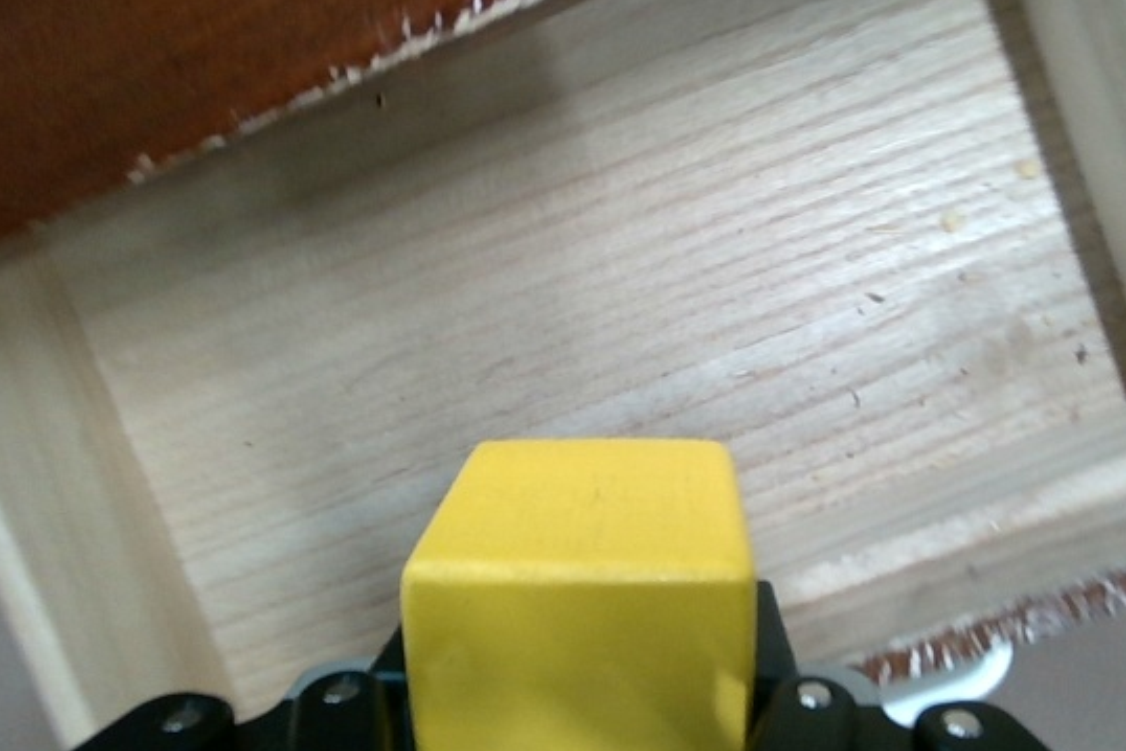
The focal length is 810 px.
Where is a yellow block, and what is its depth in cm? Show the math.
Pixel: (580, 576)
Edges: (404, 633), (754, 633)
Span in the image = 754 - 404 = 350 px
Real span ≈ 4.9 cm
Distance = focal length · real span / span in the image = 810 · 4.9 / 350 = 11.3 cm
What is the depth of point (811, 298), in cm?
23.9
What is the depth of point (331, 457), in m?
0.25
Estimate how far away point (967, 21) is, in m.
0.23
